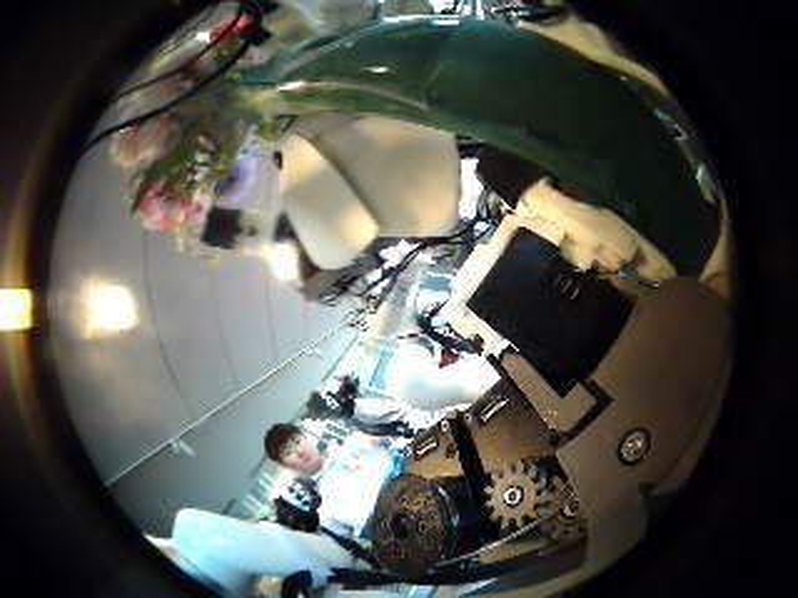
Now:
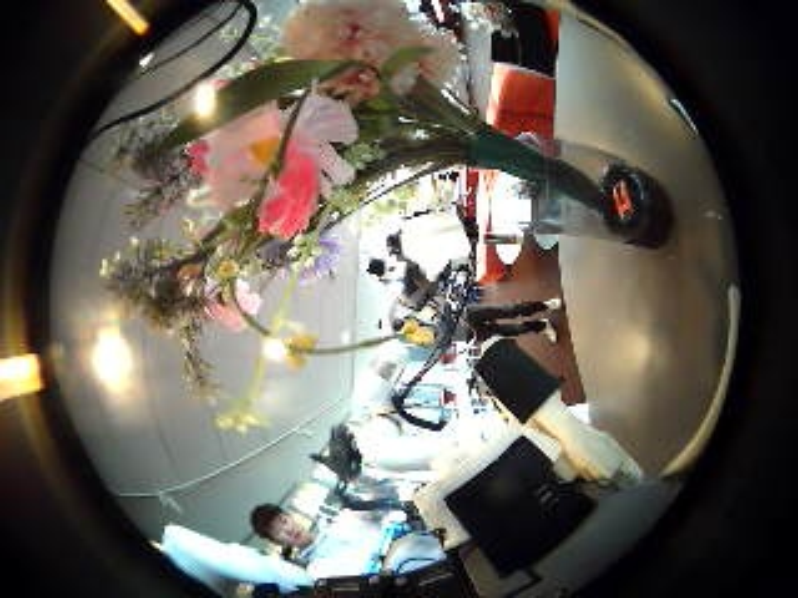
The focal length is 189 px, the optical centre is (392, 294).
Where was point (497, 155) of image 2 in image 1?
moved
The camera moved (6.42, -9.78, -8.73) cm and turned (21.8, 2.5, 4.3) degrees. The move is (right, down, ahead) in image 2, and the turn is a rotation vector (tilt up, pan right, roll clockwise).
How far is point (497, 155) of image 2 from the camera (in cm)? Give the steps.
Same point in image 1: it moved, so can't triangulate
Estimated depth ~ 7.1 cm
